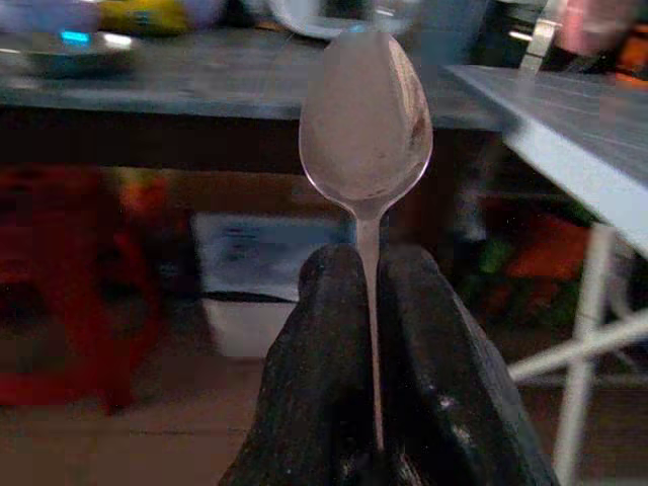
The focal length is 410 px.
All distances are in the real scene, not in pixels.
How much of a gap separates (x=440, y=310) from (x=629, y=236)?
35.2cm

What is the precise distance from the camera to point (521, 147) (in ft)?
1.587

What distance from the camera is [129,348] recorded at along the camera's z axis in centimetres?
91.1

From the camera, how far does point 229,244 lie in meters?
0.982

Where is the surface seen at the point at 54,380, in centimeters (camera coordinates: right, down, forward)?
(-53.3, 29.0, 80.6)

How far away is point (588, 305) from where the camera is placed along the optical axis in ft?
2.174

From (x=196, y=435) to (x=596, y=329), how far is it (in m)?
0.777

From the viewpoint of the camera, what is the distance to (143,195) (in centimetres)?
104.7

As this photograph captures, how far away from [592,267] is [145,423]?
913 mm

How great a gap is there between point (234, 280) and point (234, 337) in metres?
0.172

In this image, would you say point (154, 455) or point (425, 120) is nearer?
point (425, 120)

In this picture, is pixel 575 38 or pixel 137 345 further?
pixel 137 345

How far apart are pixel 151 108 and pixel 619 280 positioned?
2.372 feet

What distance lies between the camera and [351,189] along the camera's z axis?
12.0 cm

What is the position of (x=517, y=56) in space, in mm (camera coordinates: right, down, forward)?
(383, -350, 808)

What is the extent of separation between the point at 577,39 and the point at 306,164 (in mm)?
784

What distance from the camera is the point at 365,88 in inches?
4.76

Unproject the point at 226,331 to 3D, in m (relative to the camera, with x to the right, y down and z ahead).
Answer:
(-0.229, 0.229, 0.961)

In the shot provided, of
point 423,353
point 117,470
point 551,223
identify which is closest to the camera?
point 423,353

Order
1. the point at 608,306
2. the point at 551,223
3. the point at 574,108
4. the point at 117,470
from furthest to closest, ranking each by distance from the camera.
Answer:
the point at 551,223 → the point at 117,470 → the point at 608,306 → the point at 574,108

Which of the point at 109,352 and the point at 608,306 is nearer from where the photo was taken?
the point at 608,306

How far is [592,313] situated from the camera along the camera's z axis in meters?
0.653

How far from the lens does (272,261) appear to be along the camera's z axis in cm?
94.1
